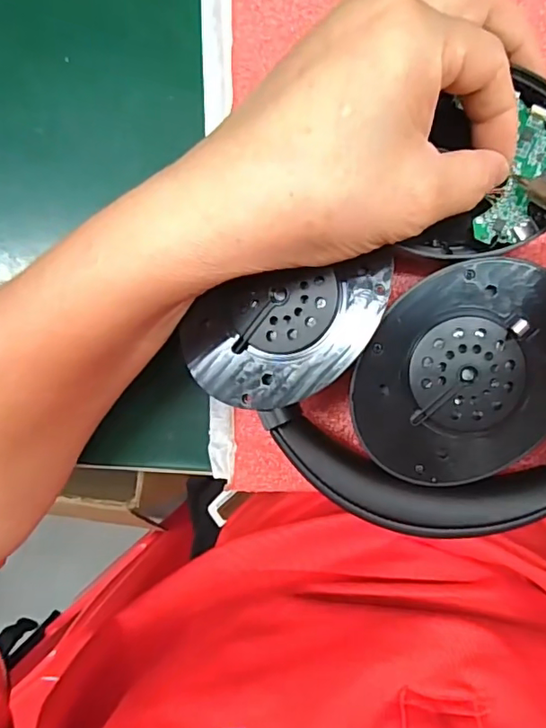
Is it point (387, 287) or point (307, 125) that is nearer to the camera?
point (307, 125)

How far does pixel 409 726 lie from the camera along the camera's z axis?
0.635ft

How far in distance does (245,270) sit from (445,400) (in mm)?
86

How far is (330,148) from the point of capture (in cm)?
14.8

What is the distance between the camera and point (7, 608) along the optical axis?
3.581ft

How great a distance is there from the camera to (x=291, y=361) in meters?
0.20

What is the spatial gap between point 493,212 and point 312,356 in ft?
0.29

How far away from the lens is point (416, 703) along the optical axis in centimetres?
20.5

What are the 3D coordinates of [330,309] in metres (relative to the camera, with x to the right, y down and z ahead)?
(0.021, -0.020, 0.194)

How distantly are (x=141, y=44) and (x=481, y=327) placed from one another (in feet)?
0.65

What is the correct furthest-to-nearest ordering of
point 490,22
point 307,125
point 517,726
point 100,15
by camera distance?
point 100,15 → point 517,726 → point 490,22 → point 307,125

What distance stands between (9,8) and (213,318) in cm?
18.4

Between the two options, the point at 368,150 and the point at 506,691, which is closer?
the point at 368,150

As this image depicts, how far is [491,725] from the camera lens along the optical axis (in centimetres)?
19.7

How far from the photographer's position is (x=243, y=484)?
0.777 ft

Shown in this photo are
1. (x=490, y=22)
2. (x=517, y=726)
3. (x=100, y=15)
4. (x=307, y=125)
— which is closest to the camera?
(x=307, y=125)

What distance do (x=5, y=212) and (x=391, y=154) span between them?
199 mm

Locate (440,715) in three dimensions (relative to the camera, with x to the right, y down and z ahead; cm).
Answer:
(6.3, 13.1, 20.0)

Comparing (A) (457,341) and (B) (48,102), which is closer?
(A) (457,341)

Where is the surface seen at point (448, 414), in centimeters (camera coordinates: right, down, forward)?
(6.4, 1.8, 19.2)

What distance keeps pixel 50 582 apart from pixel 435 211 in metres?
1.20

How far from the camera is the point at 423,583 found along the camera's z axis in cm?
29.0

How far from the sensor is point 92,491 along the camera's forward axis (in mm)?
803
